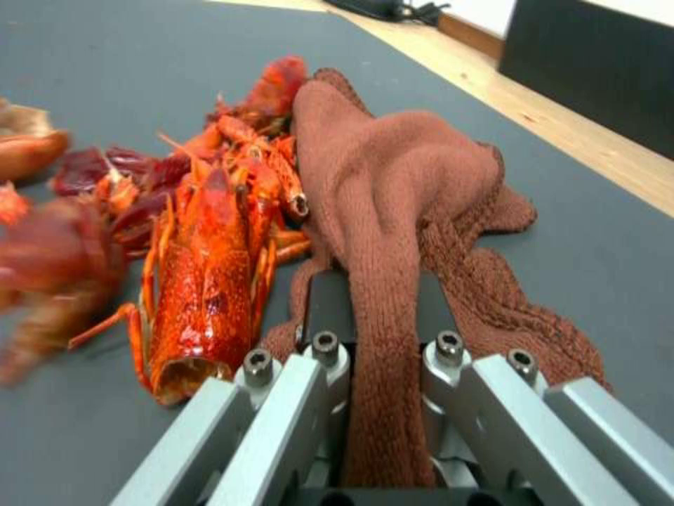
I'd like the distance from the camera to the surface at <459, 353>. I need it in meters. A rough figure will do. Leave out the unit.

0.09

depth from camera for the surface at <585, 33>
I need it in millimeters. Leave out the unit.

367

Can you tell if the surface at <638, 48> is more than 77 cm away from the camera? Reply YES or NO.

NO.

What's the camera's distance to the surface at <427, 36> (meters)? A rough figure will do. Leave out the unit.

0.55

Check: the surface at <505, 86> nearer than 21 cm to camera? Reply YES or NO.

NO.

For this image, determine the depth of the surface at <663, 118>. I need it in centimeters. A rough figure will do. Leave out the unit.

34

